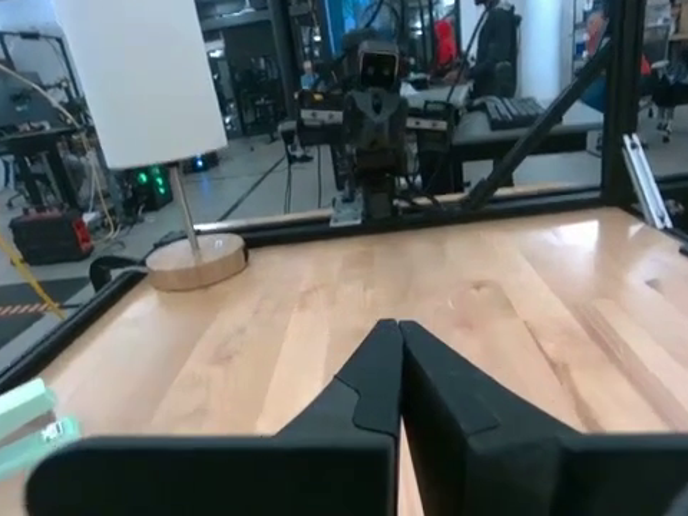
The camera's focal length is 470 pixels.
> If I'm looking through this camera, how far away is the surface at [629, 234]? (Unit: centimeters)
58.9cm
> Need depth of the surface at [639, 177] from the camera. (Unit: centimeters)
63.4cm
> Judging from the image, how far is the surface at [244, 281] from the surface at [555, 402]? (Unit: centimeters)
42.4cm
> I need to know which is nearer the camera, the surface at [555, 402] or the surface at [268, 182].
The surface at [555, 402]
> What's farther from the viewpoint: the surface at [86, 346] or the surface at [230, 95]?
The surface at [230, 95]
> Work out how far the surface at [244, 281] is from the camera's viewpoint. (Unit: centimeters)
63.2cm
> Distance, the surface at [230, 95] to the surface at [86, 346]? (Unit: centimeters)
489.2cm
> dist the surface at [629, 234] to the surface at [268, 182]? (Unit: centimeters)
418.2cm
